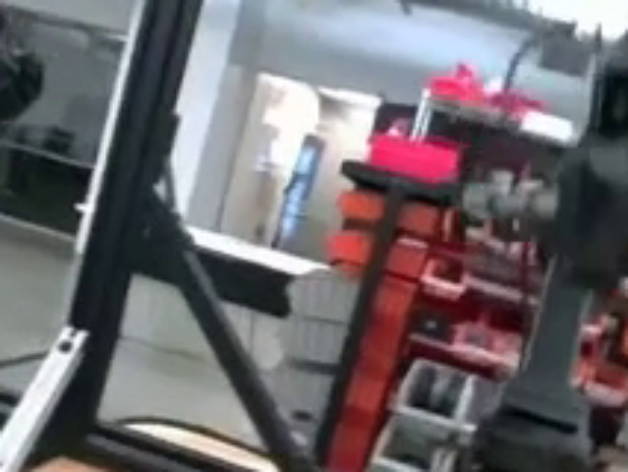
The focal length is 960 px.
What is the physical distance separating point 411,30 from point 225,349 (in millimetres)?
4229

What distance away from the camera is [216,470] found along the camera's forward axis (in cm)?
78.3

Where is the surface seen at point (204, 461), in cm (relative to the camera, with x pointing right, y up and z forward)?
(-9.2, -19.1, 78.9)

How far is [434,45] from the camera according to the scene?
15.728ft

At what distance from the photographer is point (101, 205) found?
76.7cm

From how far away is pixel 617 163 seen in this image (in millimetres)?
490

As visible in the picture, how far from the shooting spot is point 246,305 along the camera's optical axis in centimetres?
368.8

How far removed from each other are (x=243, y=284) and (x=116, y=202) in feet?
9.628

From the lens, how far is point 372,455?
2.543 m

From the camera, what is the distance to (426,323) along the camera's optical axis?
2548mm

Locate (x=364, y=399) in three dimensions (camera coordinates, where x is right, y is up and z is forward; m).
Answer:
(0.137, -0.457, 2.639)

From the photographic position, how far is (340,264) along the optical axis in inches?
110.46

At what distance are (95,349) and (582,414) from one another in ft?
1.269

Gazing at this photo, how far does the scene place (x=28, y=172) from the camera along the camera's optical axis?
4.685 m

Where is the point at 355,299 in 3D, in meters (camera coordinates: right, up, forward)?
(0.115, -0.186, 2.746)
